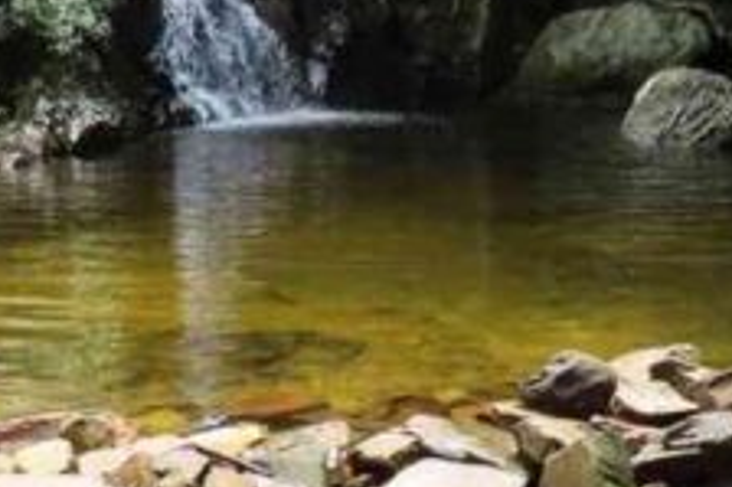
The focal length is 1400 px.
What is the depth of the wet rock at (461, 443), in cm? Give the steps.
Edge pixels: (405, 430), (514, 448)
True size ≈ 28.5 cm
Size in pixels = √((514 − 405)² + (448 − 430)²) = 110 px
Depth = focal length × true size / size in pixels = 1400 × 28.5 / 110 = 362.7 cm
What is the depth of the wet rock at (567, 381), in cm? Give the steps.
Edge pixels: (520, 387), (616, 386)
True size ≈ 27.8 cm
Size in pixels = √((616 − 520)² + (387 − 386)²) = 96 px
Depth = focal length × true size / size in pixels = 1400 × 27.8 / 96 = 405.4 cm
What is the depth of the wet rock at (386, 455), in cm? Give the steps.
Edge pixels: (354, 467), (417, 438)
True size ≈ 17.8 cm
Size in pixels = √((417 − 354)² + (467 − 438)²) = 69 px
Depth = focal length × true size / size in pixels = 1400 × 17.8 / 69 = 361.2 cm
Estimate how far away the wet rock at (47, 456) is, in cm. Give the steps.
Edge pixels: (11, 459), (75, 454)
True size ≈ 16.2 cm
Size in pixels = √((75 − 11)² + (459 − 454)²) = 64 px
Depth = focal length × true size / size in pixels = 1400 × 16.2 / 64 = 354.4 cm
